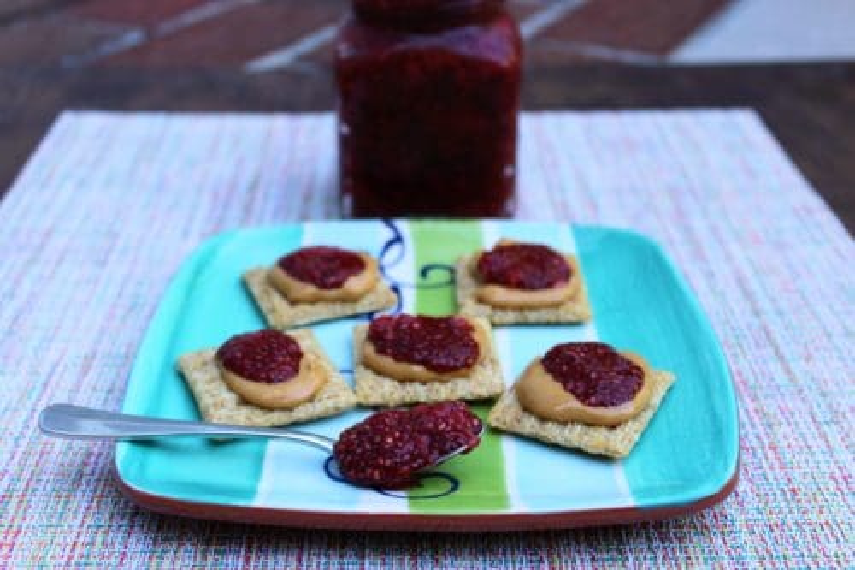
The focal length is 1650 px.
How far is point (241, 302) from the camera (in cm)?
58.8
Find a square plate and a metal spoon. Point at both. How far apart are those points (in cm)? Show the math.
Square plate: at (486, 473), depth ≈ 48.3 cm
Metal spoon: at (159, 428), depth ≈ 48.8 cm
Difference across the image ≈ 9.7 cm
Depth difference = 48.8 - 48.3 = 0.5 cm
Distance = √(difference across the image² + depth difference²) = √(9.7² + 0.5²) = 9.7 cm
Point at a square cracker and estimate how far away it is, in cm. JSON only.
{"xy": [580, 430], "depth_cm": 49.9}
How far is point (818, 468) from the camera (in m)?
0.509
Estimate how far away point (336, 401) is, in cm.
51.2
